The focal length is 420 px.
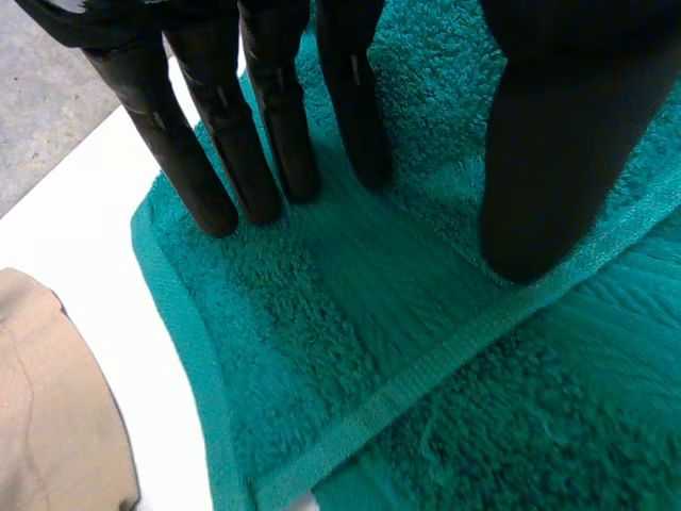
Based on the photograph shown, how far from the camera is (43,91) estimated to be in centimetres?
48.1

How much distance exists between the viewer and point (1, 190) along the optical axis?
48.2 cm

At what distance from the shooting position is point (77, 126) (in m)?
0.51
